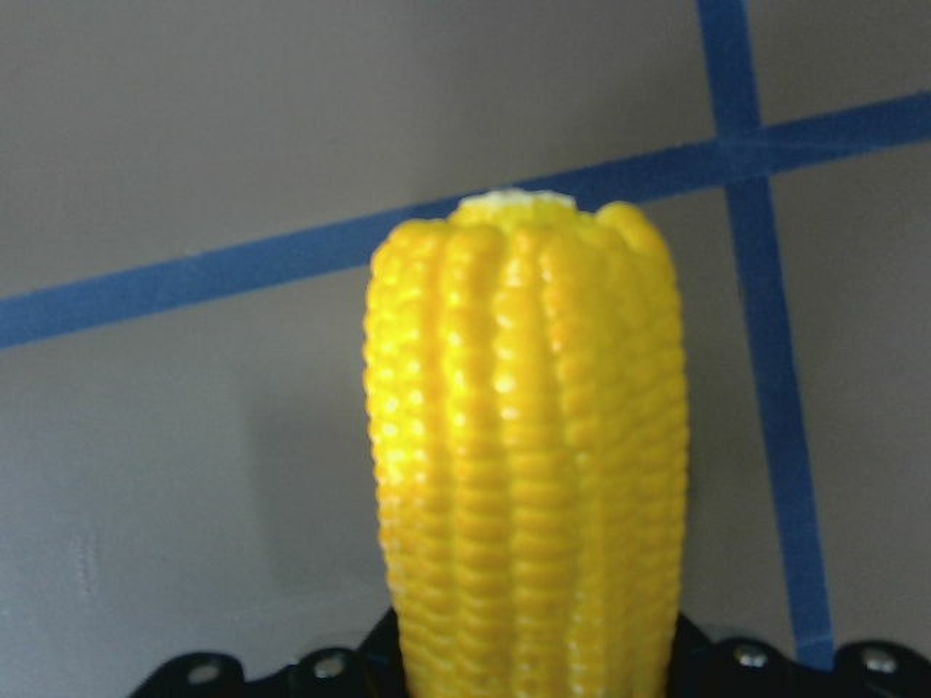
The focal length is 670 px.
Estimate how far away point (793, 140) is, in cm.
14.5
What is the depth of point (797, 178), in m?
0.15
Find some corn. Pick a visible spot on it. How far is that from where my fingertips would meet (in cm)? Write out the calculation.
Where the fingertips would meet: at (521, 592), depth ≈ 16.0 cm
Corn: at (525, 359), depth ≈ 9.8 cm
Forward = object depth - fingertip depth = 9.8 - 16.0 = -6.2 cm
Right of the fingertips ≈ -0.4 cm
Down from the fingertips ≈ -5.7 cm
Total distance = sqrt(forward^2 + right^2 + down^2) = sqrt((-6.2)^2 + (-0.4)^2 + (-5.7)^2) = 8.4 cm
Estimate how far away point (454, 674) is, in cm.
10.5
